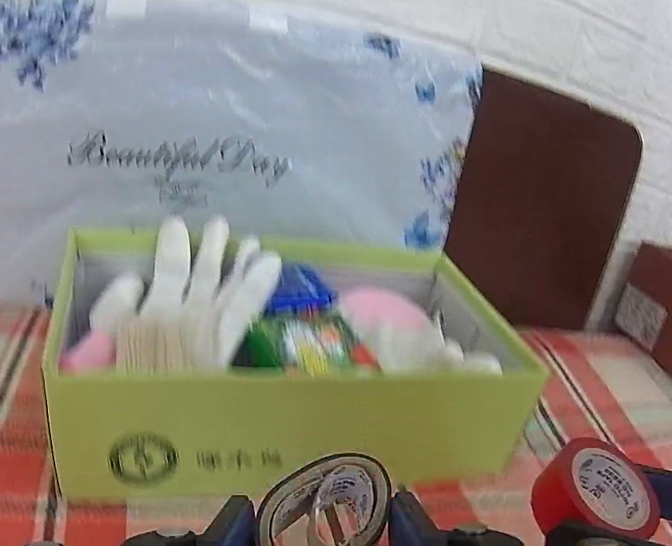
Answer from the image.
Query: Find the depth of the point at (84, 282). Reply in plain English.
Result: I'd estimate 0.379 metres.
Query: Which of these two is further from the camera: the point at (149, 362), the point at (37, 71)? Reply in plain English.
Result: That would be the point at (37, 71).
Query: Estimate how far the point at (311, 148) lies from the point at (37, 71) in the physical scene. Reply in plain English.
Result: Around 0.224 metres.
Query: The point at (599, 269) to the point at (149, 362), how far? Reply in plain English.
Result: Best guess: 0.489 metres.
